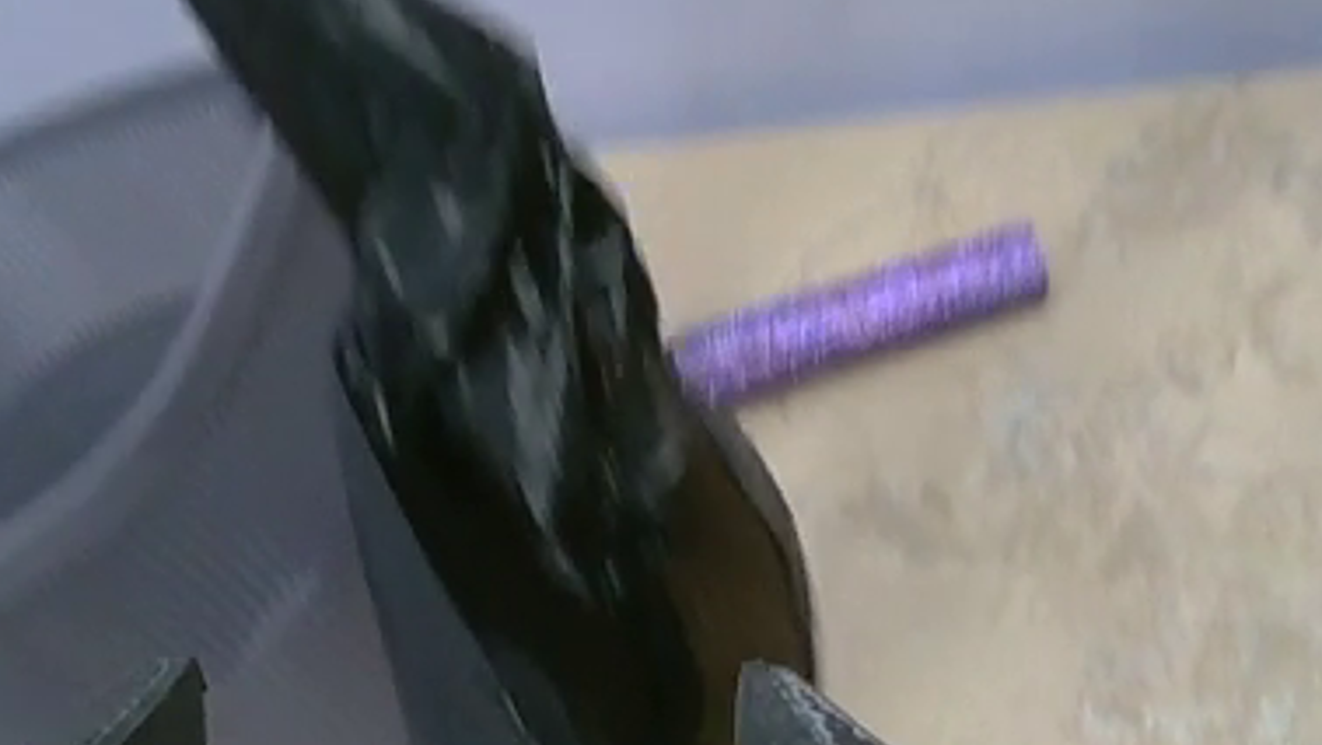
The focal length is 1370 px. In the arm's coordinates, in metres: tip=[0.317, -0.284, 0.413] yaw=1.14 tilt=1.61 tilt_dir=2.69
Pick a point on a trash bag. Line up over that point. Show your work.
Trash bag: at (599, 529)
Going straight down, the gripper lands: below the picture
Gap right in the picture ≈ -0.002 m
Gap up in the picture ≈ 0.064 m
Picture right, in the arm's axes = (cos(yaw), sin(yaw)) = (cos(1.14), sin(1.14)) = (0.418, 0.909)
Picture up, in the arm's axes = (-sin(yaw), cos(yaw)) = (-0.909, 0.418)
Move = gap right × picture right + gap up × picture up = -0.002 × (0.418, 0.909) + 0.064 × (-0.909, 0.418) = (-0.059, 0.025) m
Goal = tip + move = (0.317, -0.284) + (-0.059, 0.025) = (0.258, -0.259) m
Length of the move = √((-0.059)² + 0.025²) = 0.064 m
Lined up before the move (within 0.02 m)? 0.064 ≥ 0.02, so no
